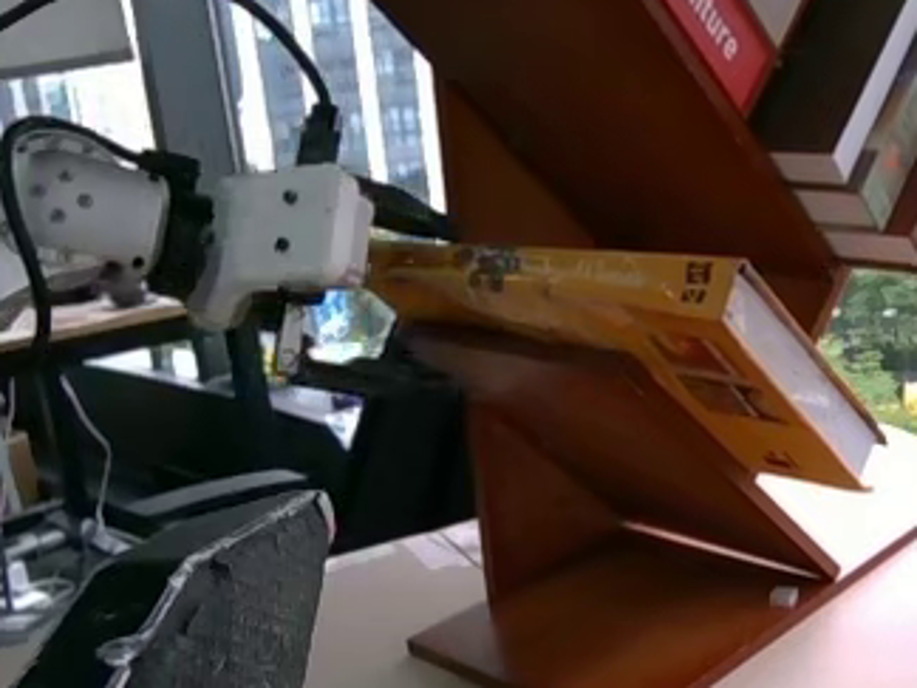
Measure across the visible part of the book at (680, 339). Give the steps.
Real size ≈ 18.6 cm
Edges: (474, 247), (875, 426)
Apparent size = √((875 − 474)² + (426 − 247)²) = 439 px
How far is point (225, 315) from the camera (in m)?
0.448
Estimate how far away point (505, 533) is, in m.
0.620
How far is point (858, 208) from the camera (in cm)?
48.7
